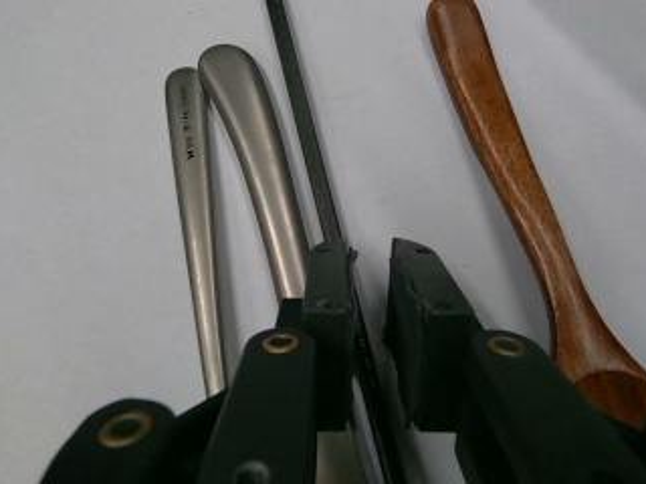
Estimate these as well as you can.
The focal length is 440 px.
Of the wooden spoon seen at (513, 192) and the spot at pixel (71, 37), the one in front from the camera's view is the wooden spoon seen at (513, 192).
The estimated distance from the wooden spoon seen at (513, 192) to the black chopstick seen at (303, 122) is 0.064 metres.
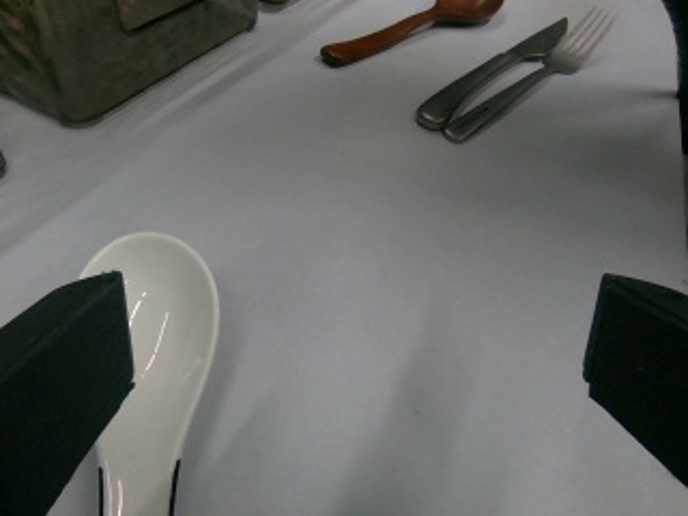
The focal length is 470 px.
Of the white ceramic spoon seen at (160, 355) and the knife seen at (489, 69), the one in front from the camera's view is the white ceramic spoon.
The estimated distance from the spot at pixel (375, 173) to the knife seen at (489, 69) is 0.131 metres.
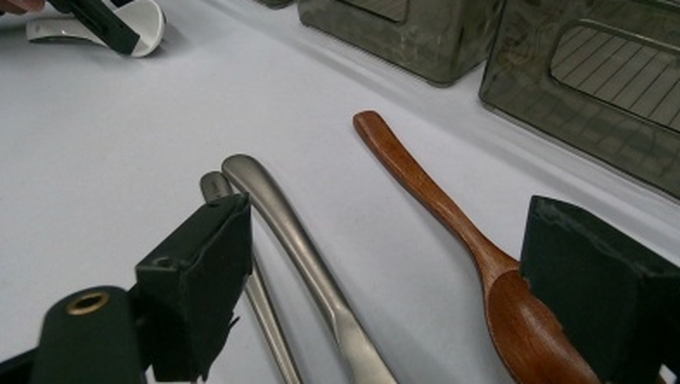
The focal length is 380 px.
Of the spot at pixel (416, 364) and the wooden spoon seen at (459, 222), the one in front from the camera's view is the spot at pixel (416, 364).
The estimated distance from the metal utensil seen at (312, 265) to the wooden spoon seen at (459, 222) is 0.065 metres.
